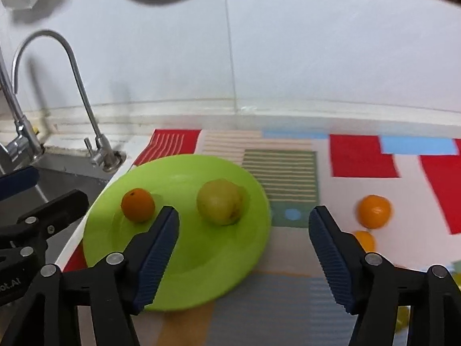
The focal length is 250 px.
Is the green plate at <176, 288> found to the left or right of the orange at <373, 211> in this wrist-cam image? left
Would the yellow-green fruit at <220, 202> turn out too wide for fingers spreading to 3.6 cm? yes
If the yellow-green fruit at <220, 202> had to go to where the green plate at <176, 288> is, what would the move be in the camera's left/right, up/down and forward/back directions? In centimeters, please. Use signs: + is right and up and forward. [-3.8, -7.3, -4.8]
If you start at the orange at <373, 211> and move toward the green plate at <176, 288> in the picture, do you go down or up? down
